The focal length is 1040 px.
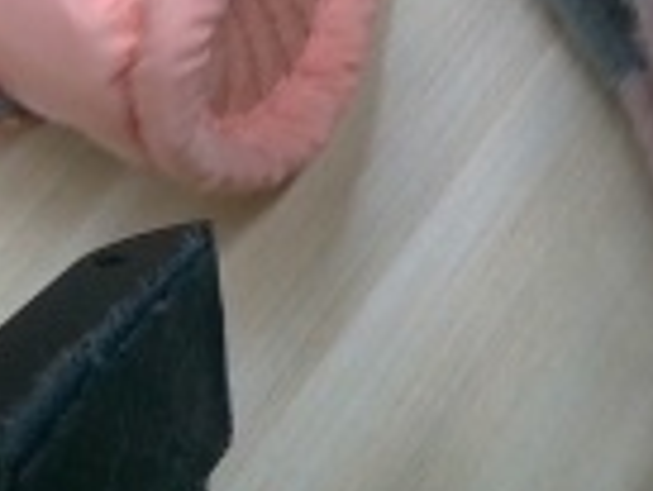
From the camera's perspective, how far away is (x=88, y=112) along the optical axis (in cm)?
12.2

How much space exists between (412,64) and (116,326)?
8.9 centimetres

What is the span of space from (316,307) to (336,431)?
17 millimetres

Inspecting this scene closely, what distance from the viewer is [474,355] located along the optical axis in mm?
140

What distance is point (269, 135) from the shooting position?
135mm

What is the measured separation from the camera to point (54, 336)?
7.8cm

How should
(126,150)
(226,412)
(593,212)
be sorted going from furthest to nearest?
(593,212)
(126,150)
(226,412)

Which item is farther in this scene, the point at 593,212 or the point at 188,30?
the point at 593,212

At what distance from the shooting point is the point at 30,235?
154mm

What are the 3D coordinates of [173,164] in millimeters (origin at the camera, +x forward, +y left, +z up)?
(121, 16, 9)

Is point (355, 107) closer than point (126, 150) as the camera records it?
No

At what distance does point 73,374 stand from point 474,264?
0.263 feet

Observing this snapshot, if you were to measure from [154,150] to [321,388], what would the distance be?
0.041m

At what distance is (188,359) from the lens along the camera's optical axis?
0.291ft

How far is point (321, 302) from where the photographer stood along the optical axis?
0.476ft

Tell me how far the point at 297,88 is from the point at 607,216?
0.047 meters

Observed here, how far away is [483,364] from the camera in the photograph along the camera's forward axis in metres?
0.139

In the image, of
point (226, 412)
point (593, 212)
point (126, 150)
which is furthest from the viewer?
point (593, 212)

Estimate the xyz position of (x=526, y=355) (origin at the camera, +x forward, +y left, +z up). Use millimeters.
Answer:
(139, -27, -15)

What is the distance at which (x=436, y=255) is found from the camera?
0.146 m

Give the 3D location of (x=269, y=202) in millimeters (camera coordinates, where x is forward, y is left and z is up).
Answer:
(152, 7, 6)
